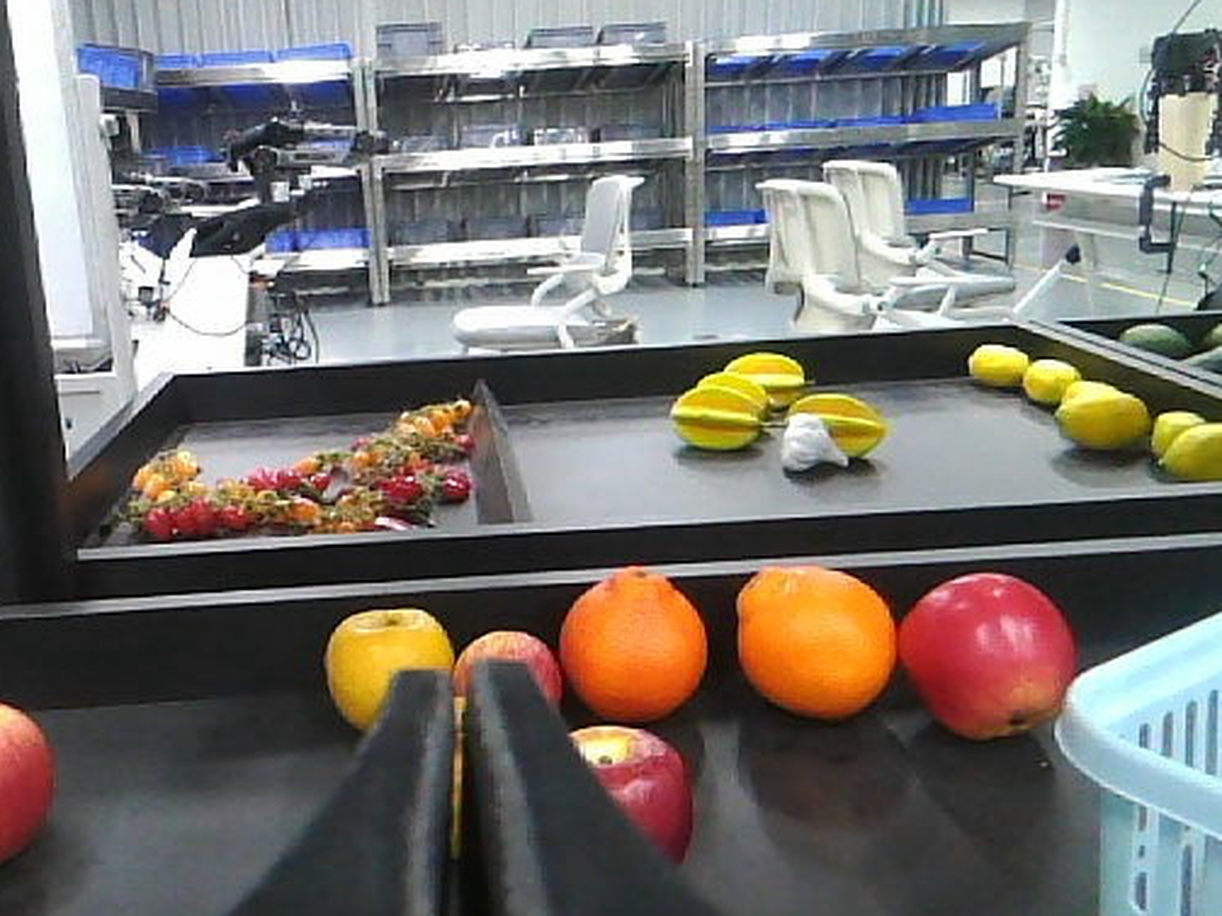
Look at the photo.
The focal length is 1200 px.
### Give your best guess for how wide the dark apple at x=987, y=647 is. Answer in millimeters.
90 mm

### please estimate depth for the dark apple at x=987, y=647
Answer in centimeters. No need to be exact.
68 cm

